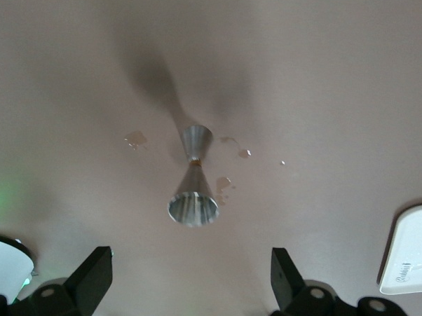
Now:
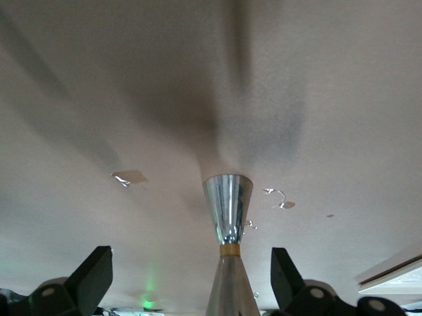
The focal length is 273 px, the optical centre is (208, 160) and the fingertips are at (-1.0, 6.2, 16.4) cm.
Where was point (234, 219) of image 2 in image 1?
[198, 148]
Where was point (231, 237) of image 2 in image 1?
[195, 157]
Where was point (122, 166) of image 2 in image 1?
[128, 128]
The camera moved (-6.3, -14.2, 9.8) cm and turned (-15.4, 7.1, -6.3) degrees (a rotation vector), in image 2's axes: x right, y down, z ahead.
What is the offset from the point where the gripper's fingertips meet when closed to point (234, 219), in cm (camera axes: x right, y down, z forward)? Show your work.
Match in image 1: (198, 148)
Lens distortion: small
With the camera's turn undone = (198, 148) rotated by (15.4, -7.1, 6.3) degrees = (168, 68)
Shift in y = 68 − 219 = -151 px
Pixels from centre = 68 − 160 = -92 px
Depth = (focal length × move down − pixels from centre × move ahead) ÷ shift = (273 × (-14.2) − (-92) × 9.8) ÷ (-151) = (-3876.6 − (-901.6)) ÷ (-151) = -2975 ÷ (-151) = 19.7 cm
Right of the camera = (x − centre x) × depth ÷ focal length = (234 − 208) × 19.7 ÷ 273 = 1.9 cm
Down from the camera = (y − centre y) × depth ÷ focal length = (219 − 160) × 19.7 ÷ 273 = 4.3 cm
Offset = (right, down, depth) − fingertips = (1.9, 4.3, 19.7) − (-1.0, 6.2, 16.4) = (2.9, -1.9, 3.3) cm
Between the fingers? no
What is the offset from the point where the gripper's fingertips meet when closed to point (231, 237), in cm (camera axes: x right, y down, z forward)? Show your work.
Match in image 1: (195, 157)
Lens distortion: small
With the camera's turn undone = (195, 157) rotated by (15.4, -7.1, 6.3) degrees = (164, 78)
Shift in y = 78 − 237 = -159 px
Pixels from centre = 78 − 160 = -82 px
Depth = (focal length × move down − pixels from centre × move ahead) ÷ shift = (273 × (-14.2) − (-82) × 9.8) ÷ (-159) = (-3876.6 − (-803.6)) ÷ (-159) = -3073 ÷ (-159) = 19.3 cm
Right of the camera = (x − centre x) × depth ÷ focal length = (231 − 208) × 19.3 ÷ 273 = 1.6 cm
Down from the camera = (y − centre y) × depth ÷ focal length = (237 − 160) × 19.3 ÷ 273 = 5.4 cm
Offset = (right, down, depth) − fingertips = (1.6, 5.4, 19.3) − (-1.0, 6.2, 16.4) = (2.6, -0.8, 2.9) cm
Between the fingers? no
